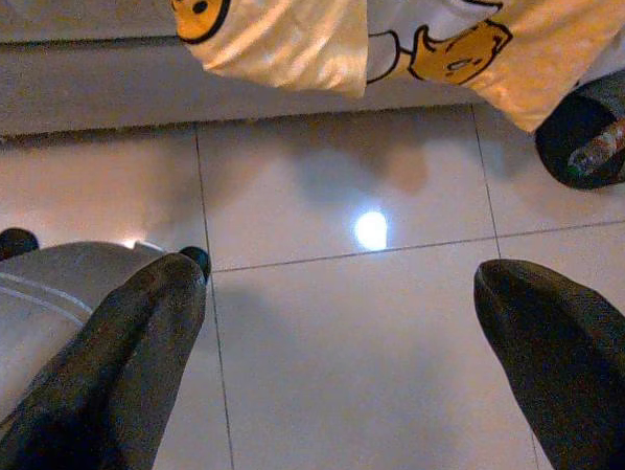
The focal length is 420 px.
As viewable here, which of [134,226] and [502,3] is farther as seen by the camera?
[134,226]

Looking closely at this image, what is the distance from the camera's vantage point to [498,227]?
30.84 inches

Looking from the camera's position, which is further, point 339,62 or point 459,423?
point 459,423

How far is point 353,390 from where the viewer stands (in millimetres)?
688

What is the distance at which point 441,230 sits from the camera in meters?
0.76

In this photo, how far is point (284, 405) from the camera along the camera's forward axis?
668 millimetres

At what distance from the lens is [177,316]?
0.276ft

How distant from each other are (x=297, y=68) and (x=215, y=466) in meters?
0.60

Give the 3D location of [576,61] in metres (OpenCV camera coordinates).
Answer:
(0.308, -0.203, 0.491)

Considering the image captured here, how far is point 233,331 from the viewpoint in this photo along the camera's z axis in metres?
0.67

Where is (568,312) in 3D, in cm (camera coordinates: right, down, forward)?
(4.4, 1.3, 7.2)

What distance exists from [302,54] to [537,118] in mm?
409

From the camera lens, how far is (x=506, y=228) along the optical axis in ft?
2.58

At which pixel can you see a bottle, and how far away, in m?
(601,147), 0.718 m

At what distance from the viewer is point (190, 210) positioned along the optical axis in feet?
2.24

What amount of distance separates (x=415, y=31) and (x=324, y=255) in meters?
0.37

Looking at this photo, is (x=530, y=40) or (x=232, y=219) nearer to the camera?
(x=530, y=40)

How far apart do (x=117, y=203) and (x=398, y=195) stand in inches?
18.56
